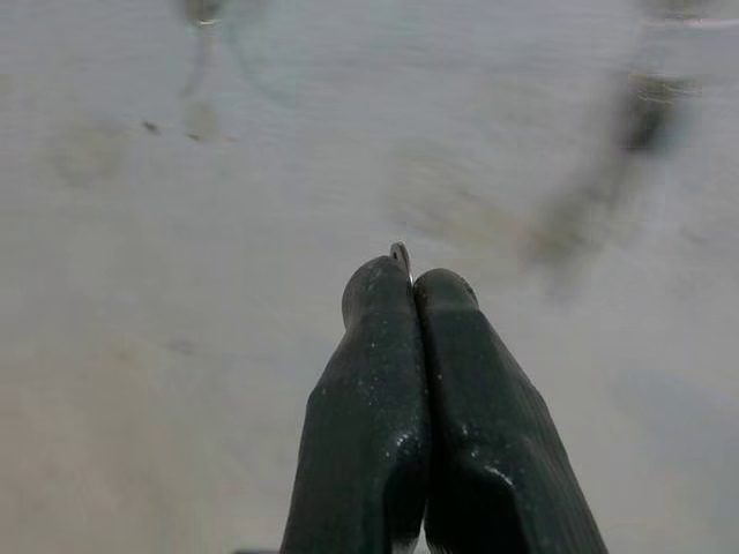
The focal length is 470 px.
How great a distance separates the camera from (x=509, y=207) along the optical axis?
0.257 m

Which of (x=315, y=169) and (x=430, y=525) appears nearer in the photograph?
(x=430, y=525)

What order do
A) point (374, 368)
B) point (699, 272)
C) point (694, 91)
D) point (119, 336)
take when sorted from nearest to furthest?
point (374, 368), point (694, 91), point (699, 272), point (119, 336)

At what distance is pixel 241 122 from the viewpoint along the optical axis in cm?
27.6

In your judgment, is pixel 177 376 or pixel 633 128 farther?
pixel 177 376

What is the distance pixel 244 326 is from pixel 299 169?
13.1 cm

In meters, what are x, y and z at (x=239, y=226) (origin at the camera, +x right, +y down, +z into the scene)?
(-0.085, -0.029, 0.309)

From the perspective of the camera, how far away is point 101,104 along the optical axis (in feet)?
0.971

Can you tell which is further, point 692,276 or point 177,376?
point 177,376

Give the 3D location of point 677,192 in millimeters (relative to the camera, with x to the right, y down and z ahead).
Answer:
(153, -38, 229)

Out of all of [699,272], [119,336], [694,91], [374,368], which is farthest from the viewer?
[119,336]

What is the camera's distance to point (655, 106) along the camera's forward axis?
215 millimetres

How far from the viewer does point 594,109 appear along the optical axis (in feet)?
0.730

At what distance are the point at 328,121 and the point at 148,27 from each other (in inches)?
4.58

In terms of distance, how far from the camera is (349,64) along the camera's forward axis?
0.246 meters

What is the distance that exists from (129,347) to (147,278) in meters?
0.079

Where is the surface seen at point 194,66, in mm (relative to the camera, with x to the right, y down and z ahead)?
(-100, -117, 268)

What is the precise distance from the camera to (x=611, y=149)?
0.228 meters

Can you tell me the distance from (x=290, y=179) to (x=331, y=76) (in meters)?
0.065

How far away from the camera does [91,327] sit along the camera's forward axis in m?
0.393

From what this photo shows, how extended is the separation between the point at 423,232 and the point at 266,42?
136 mm

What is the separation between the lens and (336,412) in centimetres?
6.0

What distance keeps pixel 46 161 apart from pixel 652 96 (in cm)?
37.5
